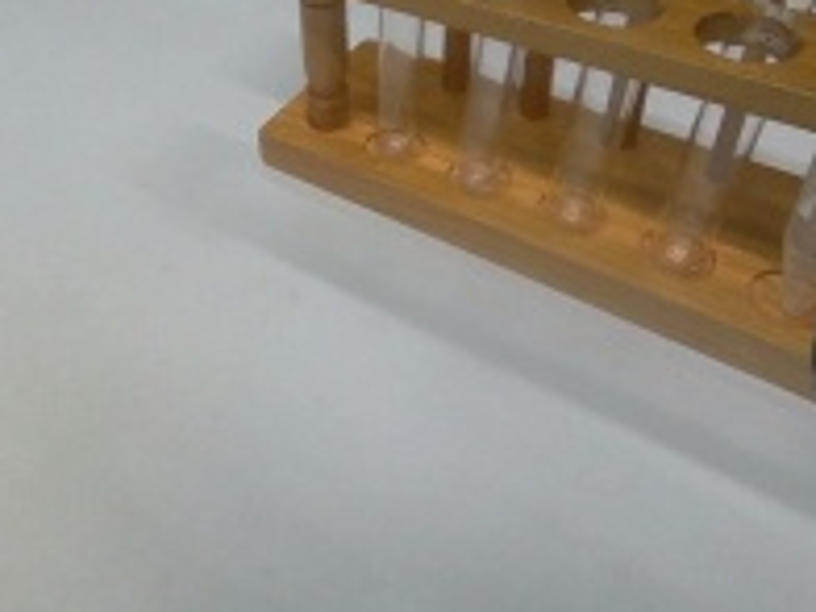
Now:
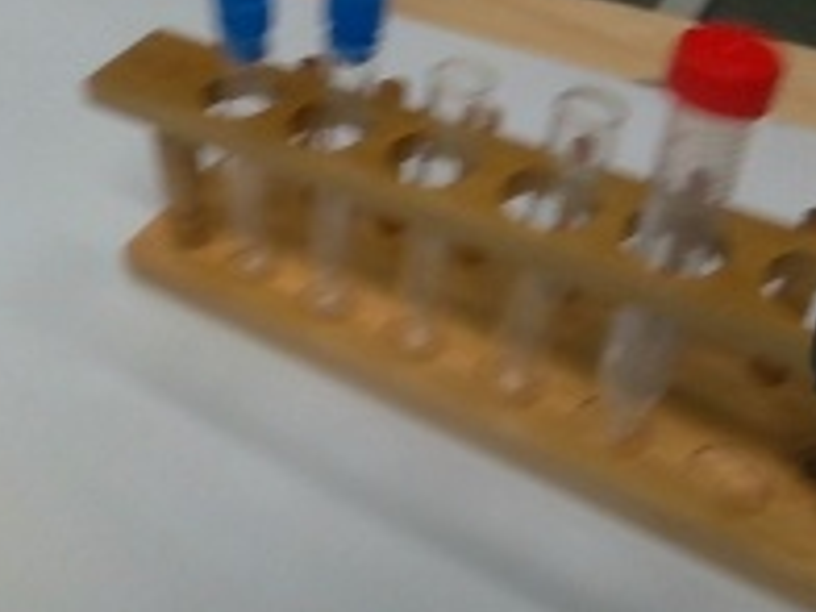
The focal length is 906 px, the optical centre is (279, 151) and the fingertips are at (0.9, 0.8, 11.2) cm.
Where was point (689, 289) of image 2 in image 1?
out of view
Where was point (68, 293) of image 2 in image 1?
[197, 177]
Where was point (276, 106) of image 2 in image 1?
out of view
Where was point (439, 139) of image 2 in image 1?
out of view
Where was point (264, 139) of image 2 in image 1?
out of view
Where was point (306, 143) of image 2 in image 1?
out of view
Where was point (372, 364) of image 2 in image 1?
[527, 236]
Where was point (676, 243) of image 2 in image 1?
out of view
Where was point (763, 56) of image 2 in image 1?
out of view
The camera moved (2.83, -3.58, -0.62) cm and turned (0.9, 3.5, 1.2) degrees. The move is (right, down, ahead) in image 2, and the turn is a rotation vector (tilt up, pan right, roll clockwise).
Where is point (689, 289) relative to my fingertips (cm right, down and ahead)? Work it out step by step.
Match in image 1: out of view, so can't triangulate
Depth by eye ≈ 19.0 cm
Right of the camera = (x - centre x) * depth / focal length = (689 - 279) * 19.0 / 906 = 8.6 cm
Down from the camera = (y - centre y) * depth / focal length = (289 - 151) * 19.0 / 906 = 2.9 cm
Offset = (right, down, depth) - fingertips = (8.6, 2.9, 19.0) - (0.9, 0.8, 11.2) = (7.7, 2.1, 7.8) cm
Between the fingers? no
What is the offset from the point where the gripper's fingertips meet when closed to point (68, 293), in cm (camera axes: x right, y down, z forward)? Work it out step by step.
Match in image 1: (197, 177)
Lens distortion: small
Corrected for the turn = (197, 177) rotated by (-0.9, -3.5, -1.2) degrees = (141, 194)
Parallax in y = 194 - 293 = -99 px
Pixels from centre = 194 - 151 = 43 px
Depth = (focal length * move down - pixels from centre * move ahead) / parallax = (906 * (-3.58) - 43 * (-0.62)) / (-99) = (-3243.48 - (-26.66)) / (-99) = -3216.82 / (-99) = 32.5 cm
Right of the camera = (x - centre x) * depth / focal length = (68 - 279) * 32.5 / 906 = -7.6 cm
Down from the camera = (y - centre y) * depth / focal length = (293 - 151) * 32.5 / 906 = 5.1 cm
Offset = (right, down, depth) - fingertips = (-7.6, 5.1, 32.5) - (0.9, 0.8, 11.2) = (-8.5, 4.3, 21.3) cm
Between the fingers? no
